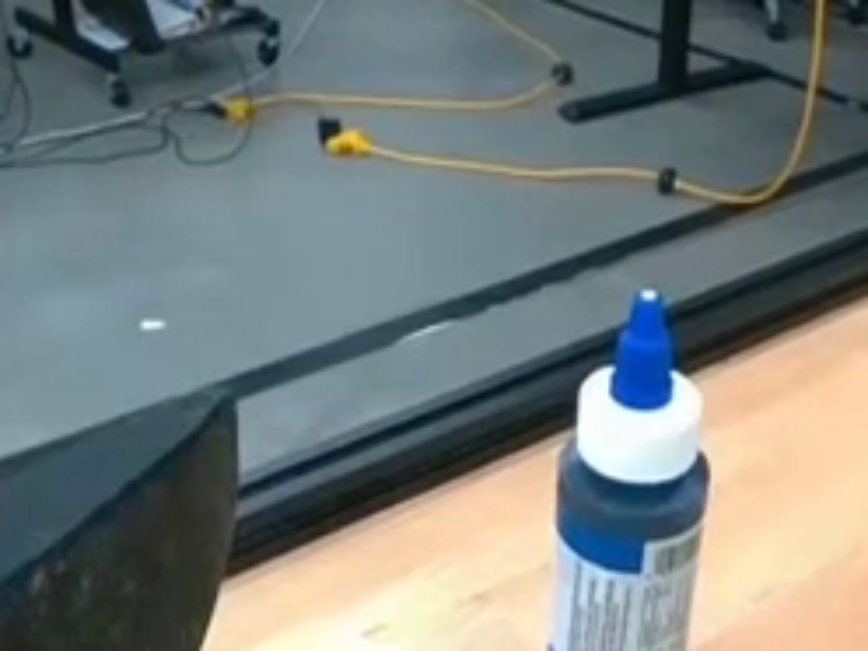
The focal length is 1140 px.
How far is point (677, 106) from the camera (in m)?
3.054
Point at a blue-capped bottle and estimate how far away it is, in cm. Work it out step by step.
Position in the image: (624, 526)
Edge pixels: (558, 513), (702, 522)
Size in pixels = sqrt((702 - 558)**2 + (522 - 513)**2) = 144 px
Real size ~ 3.2 cm
Depth = focal length * real size / size in pixels = 1140 * 3.2 / 144 = 25.3 cm
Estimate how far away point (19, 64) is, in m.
3.109
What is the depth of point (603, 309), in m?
2.084
